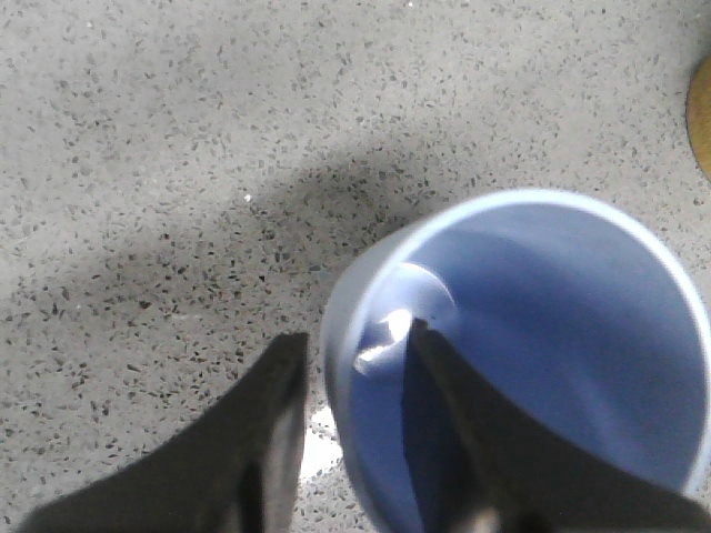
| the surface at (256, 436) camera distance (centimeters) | 8 |
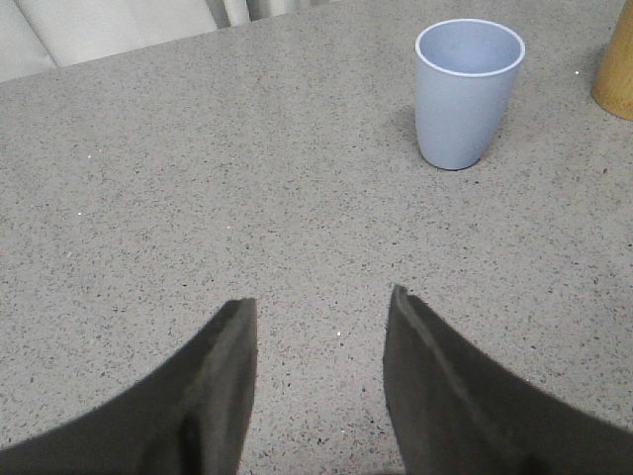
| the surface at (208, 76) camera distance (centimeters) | 55 |
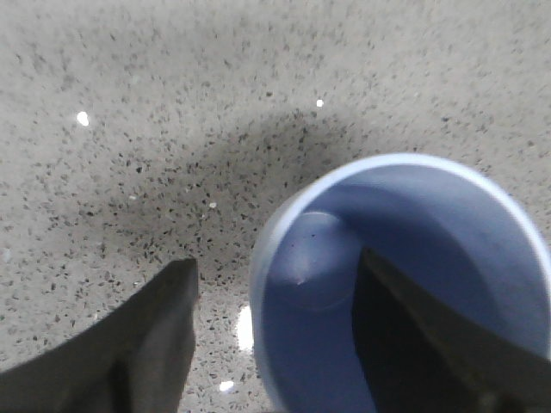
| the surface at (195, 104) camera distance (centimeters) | 20 |
